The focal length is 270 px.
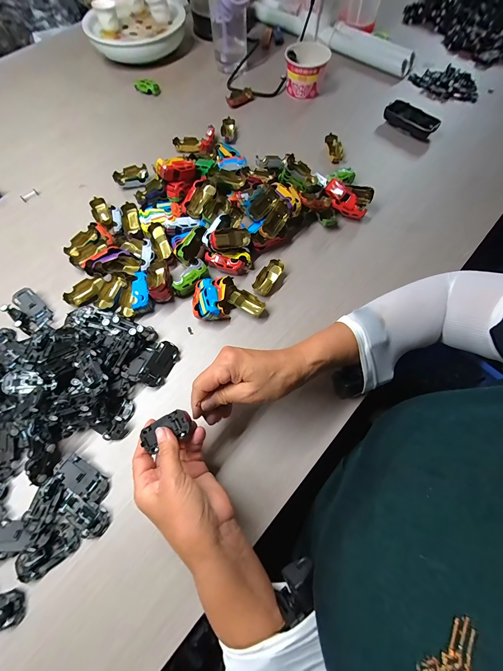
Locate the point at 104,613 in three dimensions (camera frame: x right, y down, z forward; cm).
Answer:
(-15.4, 29.3, 28.7)

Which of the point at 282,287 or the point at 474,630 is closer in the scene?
the point at 474,630

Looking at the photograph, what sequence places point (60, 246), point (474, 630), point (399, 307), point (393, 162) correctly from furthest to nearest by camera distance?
1. point (393, 162)
2. point (60, 246)
3. point (399, 307)
4. point (474, 630)

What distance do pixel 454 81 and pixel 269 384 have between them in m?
0.67

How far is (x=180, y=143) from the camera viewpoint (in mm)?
566

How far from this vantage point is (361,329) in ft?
1.02

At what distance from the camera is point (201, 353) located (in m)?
0.39

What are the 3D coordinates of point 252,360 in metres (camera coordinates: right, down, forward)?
(0.001, 0.026, 0.278)

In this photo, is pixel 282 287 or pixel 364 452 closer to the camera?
pixel 364 452

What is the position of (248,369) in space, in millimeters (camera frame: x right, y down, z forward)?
(-3, 34, 273)

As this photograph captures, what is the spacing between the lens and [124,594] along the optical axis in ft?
0.97

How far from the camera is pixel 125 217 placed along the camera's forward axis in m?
0.49

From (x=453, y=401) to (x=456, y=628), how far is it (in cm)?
14.7

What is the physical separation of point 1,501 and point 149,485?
0.21 m

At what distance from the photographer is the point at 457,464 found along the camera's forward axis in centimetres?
19.5

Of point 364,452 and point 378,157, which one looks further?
point 378,157

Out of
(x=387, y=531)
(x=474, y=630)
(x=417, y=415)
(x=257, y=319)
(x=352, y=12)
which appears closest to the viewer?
(x=474, y=630)

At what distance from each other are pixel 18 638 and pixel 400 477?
1.346 ft

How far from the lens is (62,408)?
1.092ft

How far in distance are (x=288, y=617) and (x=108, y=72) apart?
42.89 inches

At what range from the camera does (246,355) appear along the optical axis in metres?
0.28

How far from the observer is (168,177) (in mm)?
461

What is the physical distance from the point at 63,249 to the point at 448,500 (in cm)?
59.0
